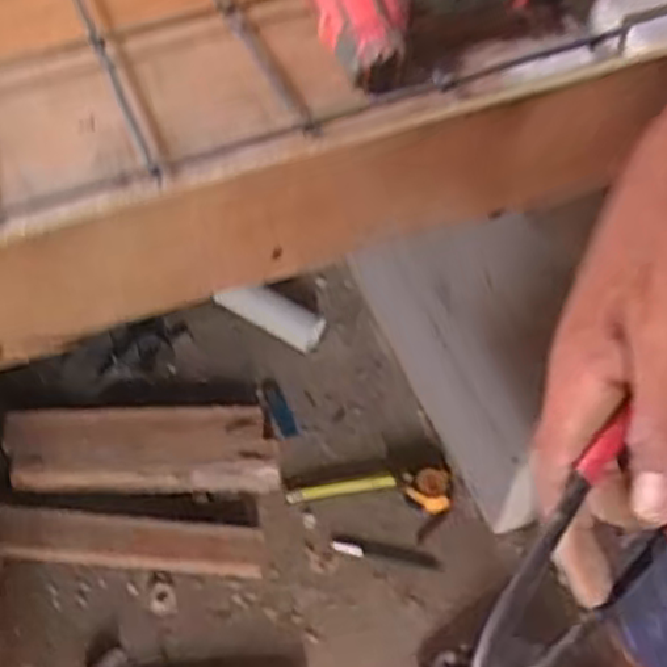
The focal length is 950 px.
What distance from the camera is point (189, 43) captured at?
74.7 cm

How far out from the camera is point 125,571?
52.54 inches

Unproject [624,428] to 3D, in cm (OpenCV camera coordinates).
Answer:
(10.9, 3.5, 38.9)

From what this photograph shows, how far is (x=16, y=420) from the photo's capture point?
1.404 m

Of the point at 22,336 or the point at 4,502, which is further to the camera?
the point at 4,502

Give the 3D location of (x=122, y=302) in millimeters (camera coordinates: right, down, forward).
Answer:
(-146, -21, 646)

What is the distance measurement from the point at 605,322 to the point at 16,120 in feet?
1.604

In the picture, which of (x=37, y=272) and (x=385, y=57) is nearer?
(x=37, y=272)

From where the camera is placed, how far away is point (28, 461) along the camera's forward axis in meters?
1.383

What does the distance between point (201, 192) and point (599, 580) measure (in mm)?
314

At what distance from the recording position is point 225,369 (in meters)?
1.522

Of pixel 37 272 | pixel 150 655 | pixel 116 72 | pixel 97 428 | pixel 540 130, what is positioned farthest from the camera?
pixel 97 428

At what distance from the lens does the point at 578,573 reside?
380 millimetres

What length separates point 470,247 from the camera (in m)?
1.060

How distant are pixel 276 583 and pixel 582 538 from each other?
1.012 meters

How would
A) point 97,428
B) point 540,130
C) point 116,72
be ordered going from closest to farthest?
1. point 540,130
2. point 116,72
3. point 97,428

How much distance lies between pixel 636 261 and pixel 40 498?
45.35 inches

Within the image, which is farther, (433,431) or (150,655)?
(433,431)

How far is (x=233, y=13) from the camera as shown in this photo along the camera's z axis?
29.29 inches

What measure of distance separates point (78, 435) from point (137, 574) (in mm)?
224

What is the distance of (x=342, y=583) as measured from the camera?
1347 mm

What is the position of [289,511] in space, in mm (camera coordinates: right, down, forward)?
(-67, 253, 1401)

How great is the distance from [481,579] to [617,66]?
876mm
